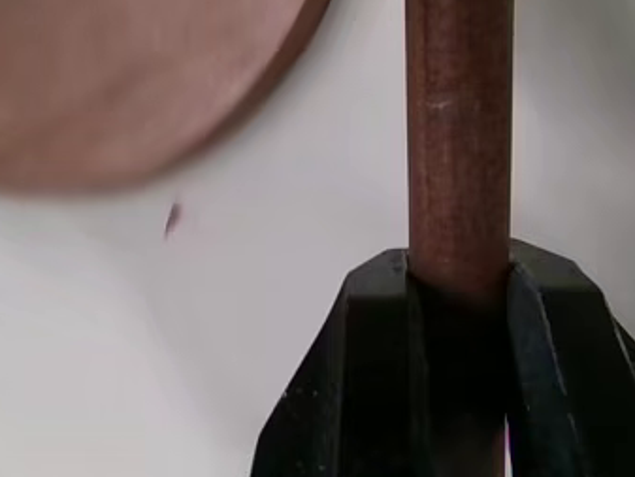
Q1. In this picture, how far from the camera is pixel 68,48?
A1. approx. 176 millimeters

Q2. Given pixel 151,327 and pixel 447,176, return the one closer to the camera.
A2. pixel 447,176

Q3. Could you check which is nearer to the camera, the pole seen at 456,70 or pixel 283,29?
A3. the pole seen at 456,70

